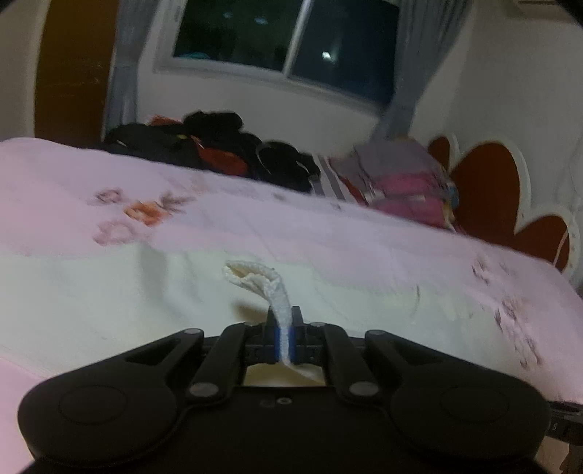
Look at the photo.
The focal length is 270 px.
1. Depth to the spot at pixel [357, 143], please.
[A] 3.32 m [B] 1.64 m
[B]
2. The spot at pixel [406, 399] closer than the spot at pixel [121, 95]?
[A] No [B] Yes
[B]
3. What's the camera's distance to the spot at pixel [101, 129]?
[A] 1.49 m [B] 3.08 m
[A]
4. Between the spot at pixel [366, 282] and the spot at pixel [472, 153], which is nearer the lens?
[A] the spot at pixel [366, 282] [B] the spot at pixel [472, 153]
[A]
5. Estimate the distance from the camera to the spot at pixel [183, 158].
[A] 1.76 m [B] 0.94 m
[B]
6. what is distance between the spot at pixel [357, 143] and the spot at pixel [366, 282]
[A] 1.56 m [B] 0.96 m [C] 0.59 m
[A]
